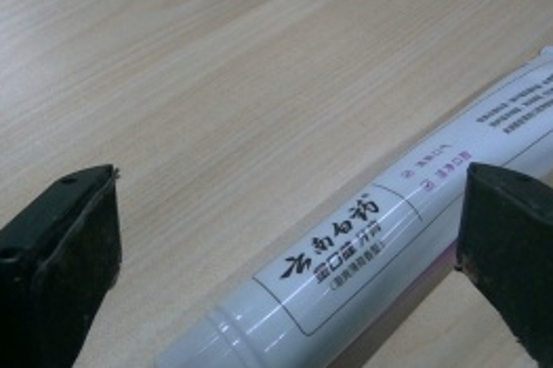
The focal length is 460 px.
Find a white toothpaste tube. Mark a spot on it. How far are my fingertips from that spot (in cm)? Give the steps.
Where the fingertips would meet: pixel (293, 185), depth ≈ 11.4 cm
White toothpaste tube: pixel (249, 356), depth ≈ 10.4 cm
Forward = object depth - fingertip depth = 10.4 - 11.4 = -1.0 cm
Right of the fingertips ≈ -1.1 cm
Down from the fingertips ≈ 3.9 cm
Distance = √(forward² + right² + down²) = √((-1.0)² + (-1.1)² + 3.9²) = 4.2 cm
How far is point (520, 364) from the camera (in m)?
0.12
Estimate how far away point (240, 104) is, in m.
0.18
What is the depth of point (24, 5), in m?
0.23
